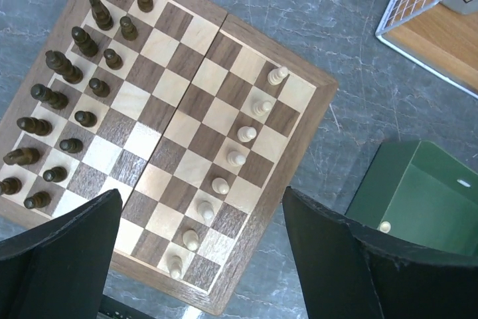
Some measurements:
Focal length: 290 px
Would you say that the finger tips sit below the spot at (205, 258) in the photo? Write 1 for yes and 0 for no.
0.

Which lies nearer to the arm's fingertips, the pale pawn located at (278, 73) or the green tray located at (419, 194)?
The closer one is the pale pawn.

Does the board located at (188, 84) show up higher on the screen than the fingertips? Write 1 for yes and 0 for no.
1.

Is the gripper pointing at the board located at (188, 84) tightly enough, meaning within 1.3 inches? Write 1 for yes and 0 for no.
0

